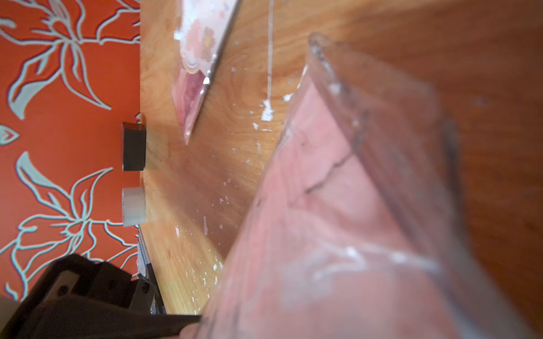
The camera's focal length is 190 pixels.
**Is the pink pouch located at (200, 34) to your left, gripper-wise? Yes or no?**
Yes.

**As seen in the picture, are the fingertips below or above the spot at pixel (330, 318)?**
In the picture, the fingertips are above the spot at pixel (330, 318).

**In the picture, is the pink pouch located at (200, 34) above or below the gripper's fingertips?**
The pink pouch located at (200, 34) appears above the gripper's fingertips in the picture.

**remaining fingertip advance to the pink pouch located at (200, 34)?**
Estimated 5.5 in.

